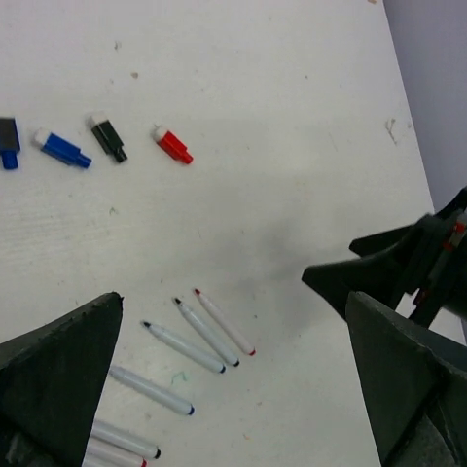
**Question:** I'm aiming for the pen at <194, 320>: left or right from here?
**Answer:** left

**Question:** Is the gripper going to be short of the pen at <194, 320> even after moving 10 cm in the direction it points?
**Answer:** no

